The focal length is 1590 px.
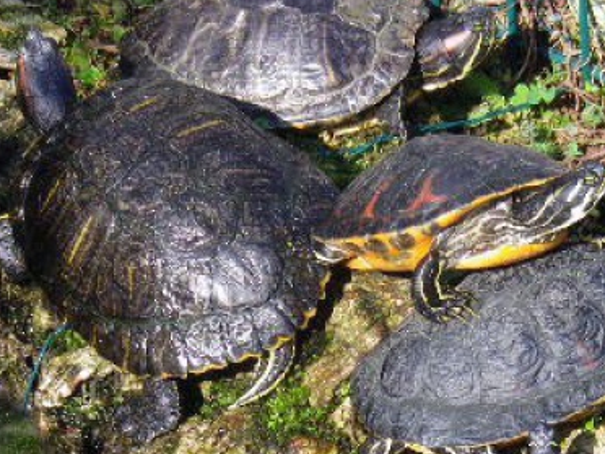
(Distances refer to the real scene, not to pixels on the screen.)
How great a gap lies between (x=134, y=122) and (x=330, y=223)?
2.44ft

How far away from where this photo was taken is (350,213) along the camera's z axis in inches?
174

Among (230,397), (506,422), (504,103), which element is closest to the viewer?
(506,422)

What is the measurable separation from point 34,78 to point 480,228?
1.70 m

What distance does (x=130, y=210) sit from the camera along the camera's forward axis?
4.58 metres

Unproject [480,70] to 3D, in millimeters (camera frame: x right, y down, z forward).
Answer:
(622, -545, 5588)

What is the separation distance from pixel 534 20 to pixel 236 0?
1.03 meters

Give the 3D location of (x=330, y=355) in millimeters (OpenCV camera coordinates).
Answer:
(81, 367, 4530)

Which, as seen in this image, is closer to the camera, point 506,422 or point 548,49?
point 506,422

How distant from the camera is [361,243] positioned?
14.2 feet

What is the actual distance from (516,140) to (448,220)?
1.17 metres

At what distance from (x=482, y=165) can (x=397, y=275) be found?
0.55 m

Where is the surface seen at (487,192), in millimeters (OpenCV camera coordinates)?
(485, -89, 4185)

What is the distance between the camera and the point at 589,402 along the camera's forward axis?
3858 millimetres

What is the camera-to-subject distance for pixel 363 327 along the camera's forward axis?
15.1 feet

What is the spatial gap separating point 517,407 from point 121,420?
49.0 inches

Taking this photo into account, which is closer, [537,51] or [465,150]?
[465,150]

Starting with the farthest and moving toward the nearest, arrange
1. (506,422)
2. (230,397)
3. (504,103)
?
(504,103)
(230,397)
(506,422)

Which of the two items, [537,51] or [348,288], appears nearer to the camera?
[348,288]

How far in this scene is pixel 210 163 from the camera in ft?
15.1

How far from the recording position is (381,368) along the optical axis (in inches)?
163

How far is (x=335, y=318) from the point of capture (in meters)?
4.64

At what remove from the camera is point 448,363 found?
3.98 meters
